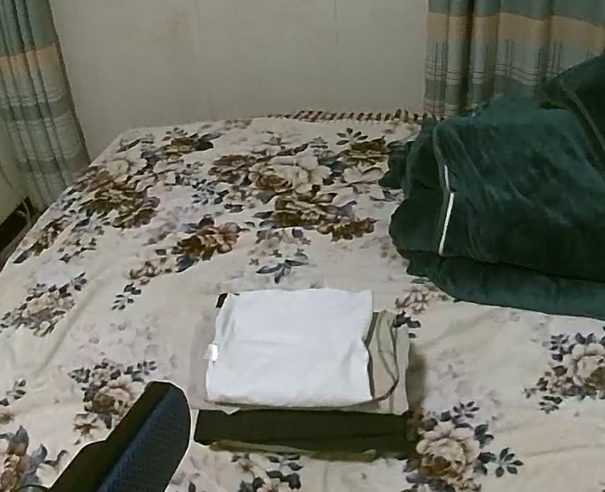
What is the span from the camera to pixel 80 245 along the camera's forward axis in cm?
125.4

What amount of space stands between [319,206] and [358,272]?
0.24 metres

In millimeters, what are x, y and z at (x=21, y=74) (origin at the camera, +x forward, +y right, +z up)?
(1914, -1204, 698)

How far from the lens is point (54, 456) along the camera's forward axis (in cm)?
75.6

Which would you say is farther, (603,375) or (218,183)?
(218,183)

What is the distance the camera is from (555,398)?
2.452ft

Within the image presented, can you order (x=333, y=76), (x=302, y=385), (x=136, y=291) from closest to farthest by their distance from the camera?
(x=302, y=385) < (x=136, y=291) < (x=333, y=76)

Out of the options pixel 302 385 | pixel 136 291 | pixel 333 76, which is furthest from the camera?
pixel 333 76

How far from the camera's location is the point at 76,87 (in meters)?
2.04

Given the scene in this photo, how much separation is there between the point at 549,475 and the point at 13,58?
89.43 inches

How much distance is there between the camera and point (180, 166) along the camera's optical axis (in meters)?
1.50

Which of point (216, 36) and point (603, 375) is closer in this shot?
point (603, 375)

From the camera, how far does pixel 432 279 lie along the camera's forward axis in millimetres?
992

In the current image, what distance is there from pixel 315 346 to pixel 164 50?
1.49 meters

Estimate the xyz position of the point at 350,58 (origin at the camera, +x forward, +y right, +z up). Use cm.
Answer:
(162.5, 13.9, 60.2)

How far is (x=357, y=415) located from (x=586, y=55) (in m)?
1.25

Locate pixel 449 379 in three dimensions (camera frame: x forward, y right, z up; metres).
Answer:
(0.828, 0.238, -0.221)

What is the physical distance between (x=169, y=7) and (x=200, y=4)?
0.13m

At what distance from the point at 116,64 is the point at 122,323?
129.6 centimetres

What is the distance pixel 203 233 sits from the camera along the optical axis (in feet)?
3.98

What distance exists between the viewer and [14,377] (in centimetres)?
92.0

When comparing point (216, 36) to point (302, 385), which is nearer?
point (302, 385)

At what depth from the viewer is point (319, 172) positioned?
4.435ft
